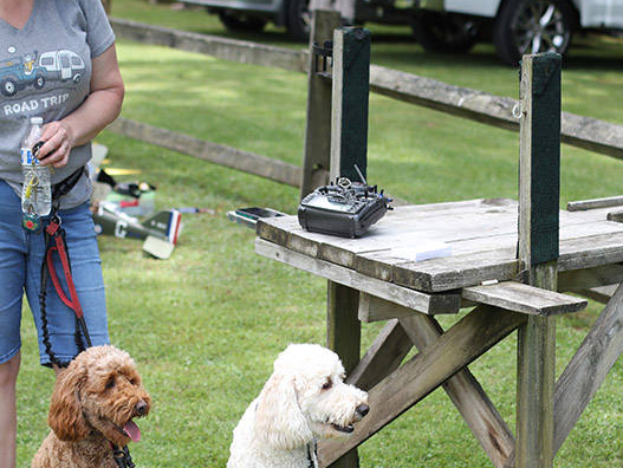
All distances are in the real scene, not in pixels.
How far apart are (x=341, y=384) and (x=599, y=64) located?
42.3 ft

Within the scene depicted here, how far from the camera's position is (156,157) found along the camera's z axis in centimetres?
1011

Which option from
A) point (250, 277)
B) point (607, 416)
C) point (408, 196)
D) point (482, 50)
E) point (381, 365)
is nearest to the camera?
point (381, 365)

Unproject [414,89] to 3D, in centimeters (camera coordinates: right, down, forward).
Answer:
(58, -81, 672)

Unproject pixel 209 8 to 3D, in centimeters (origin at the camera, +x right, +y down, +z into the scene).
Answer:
(-135, -302, 1625)

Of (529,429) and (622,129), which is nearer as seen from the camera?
(529,429)

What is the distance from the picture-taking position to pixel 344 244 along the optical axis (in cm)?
358

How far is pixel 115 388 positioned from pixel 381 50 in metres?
12.6

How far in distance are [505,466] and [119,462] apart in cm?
119

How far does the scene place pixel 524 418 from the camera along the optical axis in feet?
11.8

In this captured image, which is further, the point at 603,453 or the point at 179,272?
the point at 179,272

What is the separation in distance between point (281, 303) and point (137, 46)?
10.5 m

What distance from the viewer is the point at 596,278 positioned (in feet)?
12.7

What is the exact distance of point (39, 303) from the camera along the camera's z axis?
12.8 ft

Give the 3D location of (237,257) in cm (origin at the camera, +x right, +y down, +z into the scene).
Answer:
(-46, 14, 742)

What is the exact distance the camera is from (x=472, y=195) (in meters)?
8.54

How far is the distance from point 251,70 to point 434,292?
1194cm

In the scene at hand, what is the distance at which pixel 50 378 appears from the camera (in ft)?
18.1

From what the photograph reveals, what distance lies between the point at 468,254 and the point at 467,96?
286cm

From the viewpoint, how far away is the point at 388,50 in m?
15.7

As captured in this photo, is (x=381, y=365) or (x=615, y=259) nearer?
(x=615, y=259)

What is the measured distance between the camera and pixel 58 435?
355cm

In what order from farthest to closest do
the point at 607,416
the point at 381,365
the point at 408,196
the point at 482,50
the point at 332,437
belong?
the point at 482,50 → the point at 408,196 → the point at 607,416 → the point at 381,365 → the point at 332,437
